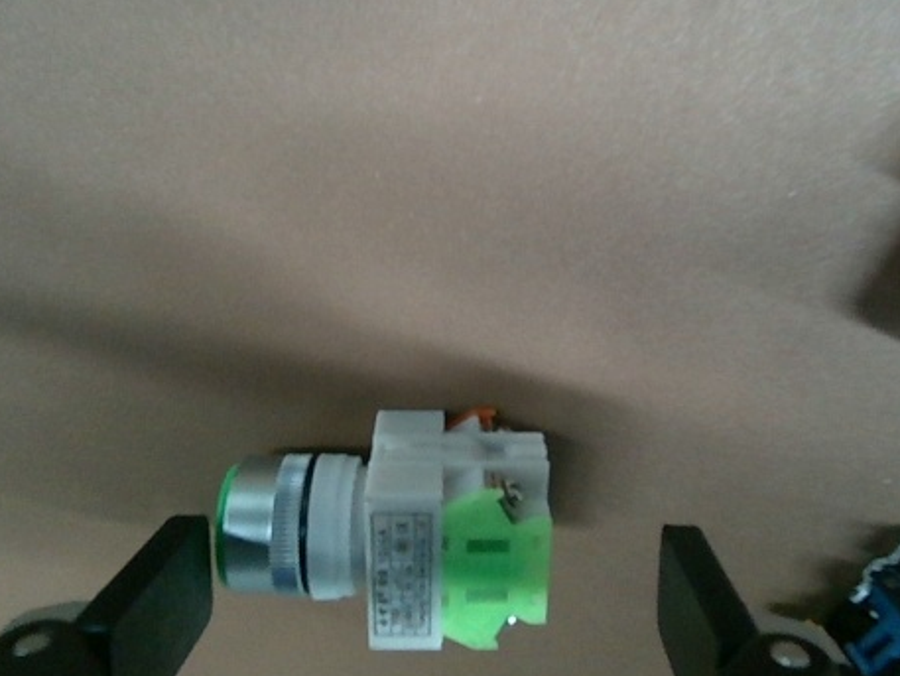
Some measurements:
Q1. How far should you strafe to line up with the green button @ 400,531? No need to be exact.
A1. 5 millimetres to the left.

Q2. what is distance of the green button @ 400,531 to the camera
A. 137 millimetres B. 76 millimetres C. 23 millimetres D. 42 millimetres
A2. A

